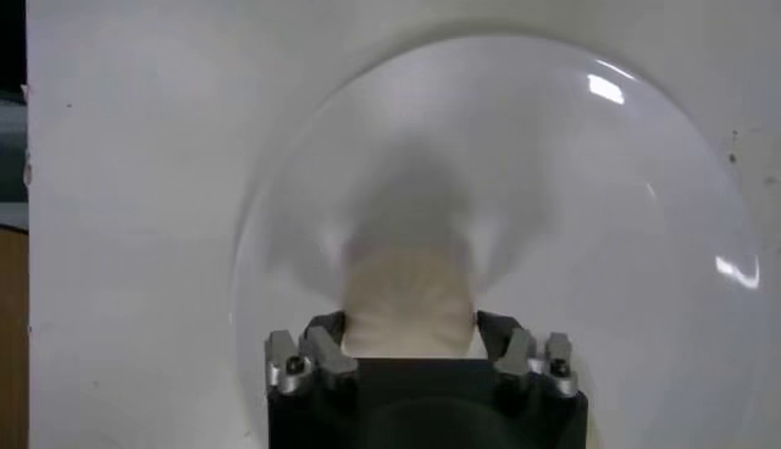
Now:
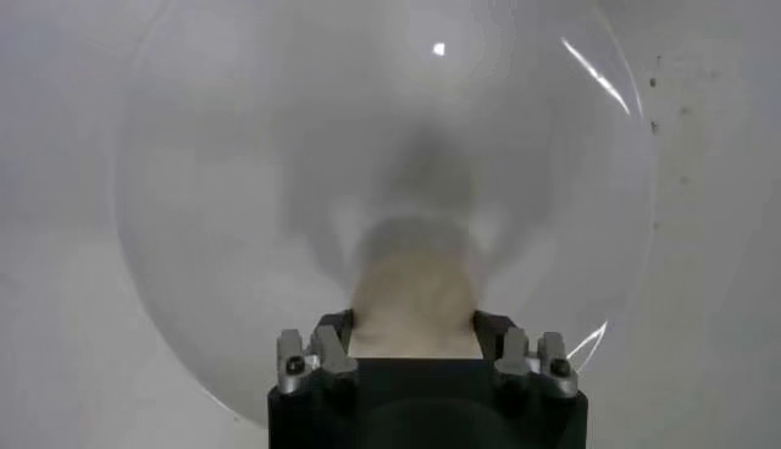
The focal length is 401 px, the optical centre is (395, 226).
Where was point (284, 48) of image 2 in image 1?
[378, 192]
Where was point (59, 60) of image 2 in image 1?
[168, 233]
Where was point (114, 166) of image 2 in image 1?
[233, 333]
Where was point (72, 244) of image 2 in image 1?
[195, 407]
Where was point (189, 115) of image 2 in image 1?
[297, 272]
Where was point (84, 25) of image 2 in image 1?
[188, 196]
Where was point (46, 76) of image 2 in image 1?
[159, 250]
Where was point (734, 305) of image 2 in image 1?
out of view
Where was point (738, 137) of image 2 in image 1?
out of view
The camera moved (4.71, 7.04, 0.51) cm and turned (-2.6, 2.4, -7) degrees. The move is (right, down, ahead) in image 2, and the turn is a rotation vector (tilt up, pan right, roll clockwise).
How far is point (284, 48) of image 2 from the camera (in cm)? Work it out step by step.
In image 1: (378, 192)
Lens distortion: small
Corrected for the turn = (378, 192) rotated by (2.6, -2.4, 7) degrees = (366, 171)
Shift in y = 171 - 48 = 123 px
Pixels from centre = 171 - 226 = -55 px
Depth = (focal length * move down - pixels from centre * move ahead) / shift = (401 * 7.04 - (-55) * 0.51) / 123 = (2823.04 - (-28.05)) / 123 = 2851.09 / 123 = 23.2 cm
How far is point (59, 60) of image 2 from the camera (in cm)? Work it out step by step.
In image 1: (168, 233)
Lens distortion: small
Corrected for the turn = (168, 233) rotated by (2.6, -2.4, 7) degrees = (147, 185)
Shift in y = 185 - 60 = 125 px
Pixels from centre = 185 - 226 = -41 px
Depth = (focal length * move down - pixels from centre * move ahead) / shift = (401 * 7.04 - (-41) * 0.51) / 125 = (2823.04 - (-20.91)) / 125 = 2843.95 / 125 = 22.8 cm
